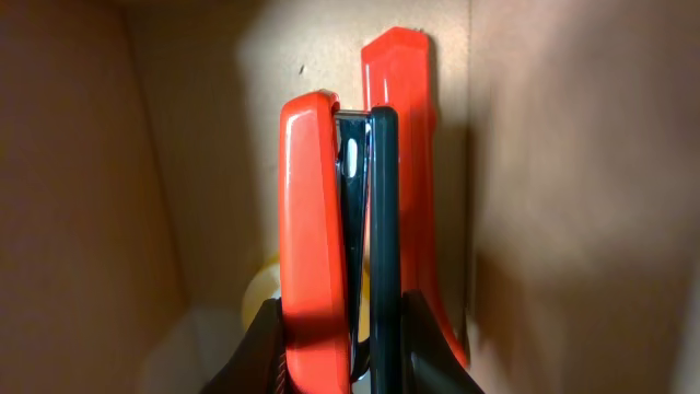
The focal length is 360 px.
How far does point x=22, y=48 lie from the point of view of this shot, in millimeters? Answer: Looks like 100 millimeters.
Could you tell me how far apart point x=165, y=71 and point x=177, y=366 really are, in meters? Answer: My estimate is 0.132 meters.
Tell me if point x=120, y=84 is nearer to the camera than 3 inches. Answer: no
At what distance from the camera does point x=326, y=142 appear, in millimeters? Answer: Maybe 74 millimeters.
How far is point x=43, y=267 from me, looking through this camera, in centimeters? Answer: I'd say 10.6 centimeters.
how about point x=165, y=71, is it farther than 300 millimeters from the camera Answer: no
